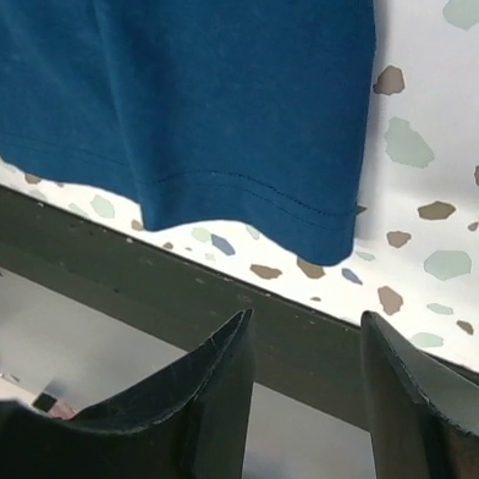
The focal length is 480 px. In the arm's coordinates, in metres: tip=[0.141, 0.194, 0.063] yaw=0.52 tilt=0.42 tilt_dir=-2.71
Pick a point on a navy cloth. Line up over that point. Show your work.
Navy cloth: at (197, 89)
Spot straight below the gripper: (370, 204)
Gap right in the image ≈ -0.065 m
Gap up in the image ≈ 0.037 m
Image right, in the arm's axes = (cos(yaw), sin(yaw)) = (cos(0.52), sin(0.52)) = (0.868, 0.497)
Image up, in the arm's axes = (-sin(yaw), cos(yaw)) = (-0.497, 0.868)
Move = gap right × image right + gap up × image up = -0.065 × (0.868, 0.497) + 0.037 × (-0.497, 0.868) = (-0.075, 0.000) m
Goal = tip + move = (0.141, 0.194) + (-0.075, 0.000) = (0.066, 0.194) m
Distance to move = √((-0.075)² + 0.000²) = 0.075 m
Lined up to begin with (within 0.02 m)? 0.075 ≥ 0.02, so no
